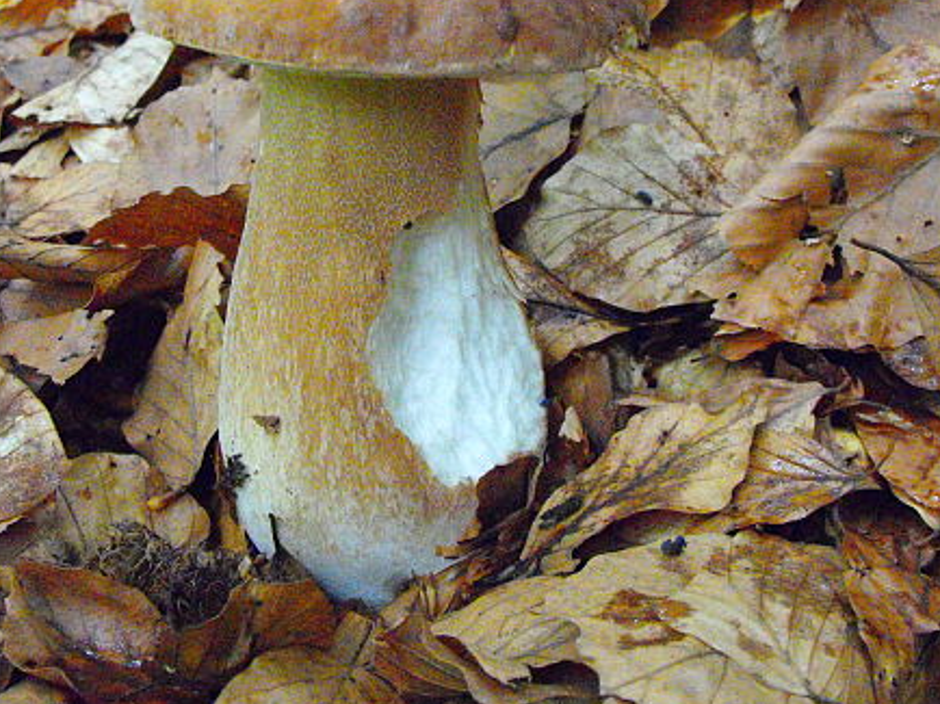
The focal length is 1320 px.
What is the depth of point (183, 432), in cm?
30.3
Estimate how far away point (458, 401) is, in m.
0.268
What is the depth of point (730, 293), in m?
0.291
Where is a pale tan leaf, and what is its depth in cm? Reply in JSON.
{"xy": [910, 154], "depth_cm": 28.6}
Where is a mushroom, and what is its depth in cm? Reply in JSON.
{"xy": [380, 196], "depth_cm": 25.6}
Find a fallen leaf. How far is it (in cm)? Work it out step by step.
Location: (650, 473)
Opposite edges: (523, 551), (765, 410)
Span in the image = sqrt((765 - 523)^2 + (551 - 410)^2) = 280 px
Real span ≈ 5.6 cm
Depth = focal length * real span / span in the image = 1320 * 5.6 / 280 = 26.4 cm
